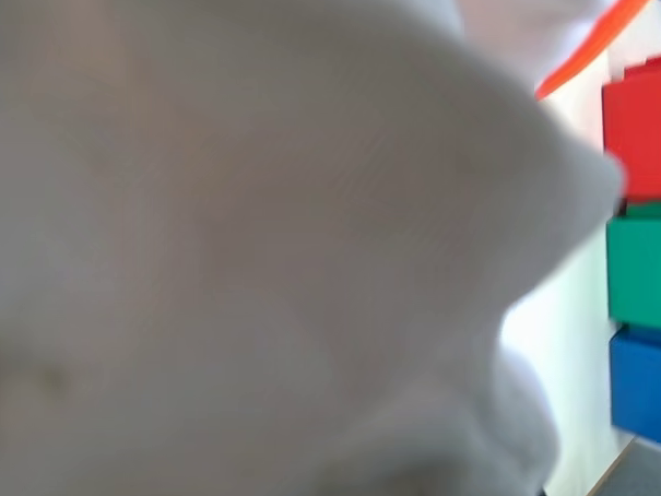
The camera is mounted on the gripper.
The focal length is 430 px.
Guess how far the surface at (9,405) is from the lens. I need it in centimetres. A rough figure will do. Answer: ~7 centimetres
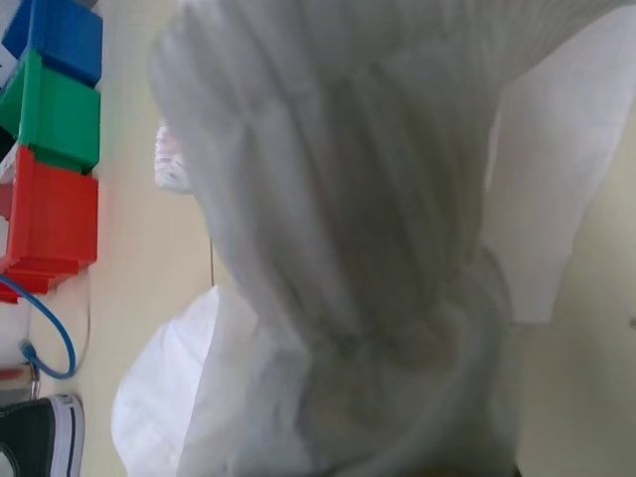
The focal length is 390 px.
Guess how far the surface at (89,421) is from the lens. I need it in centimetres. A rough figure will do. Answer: ~35 centimetres
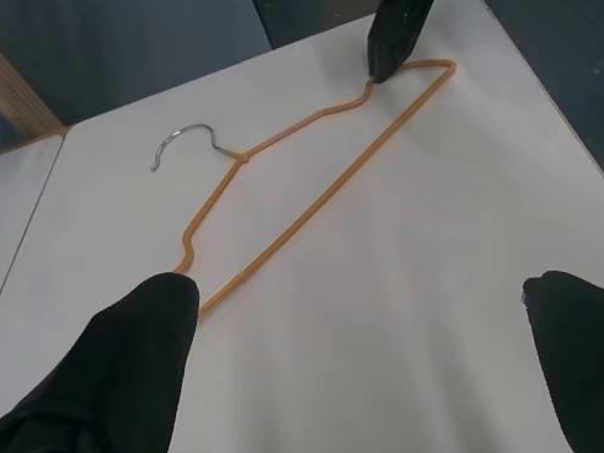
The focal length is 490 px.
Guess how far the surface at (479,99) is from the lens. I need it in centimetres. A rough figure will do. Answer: ~30 centimetres
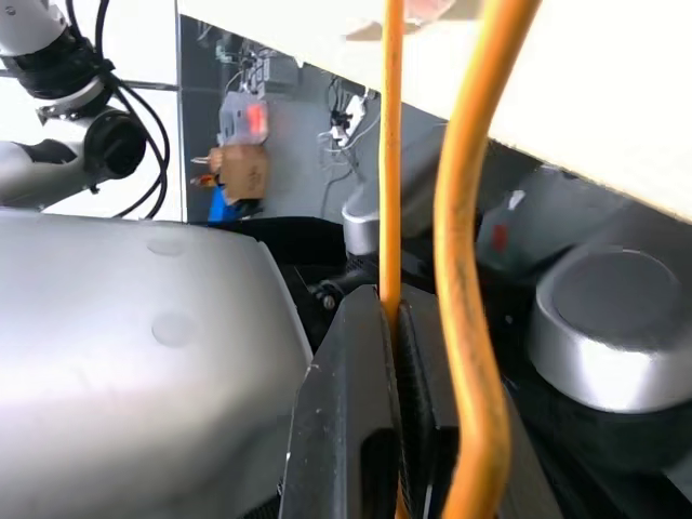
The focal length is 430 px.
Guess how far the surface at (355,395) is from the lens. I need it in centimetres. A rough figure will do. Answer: ~6 centimetres
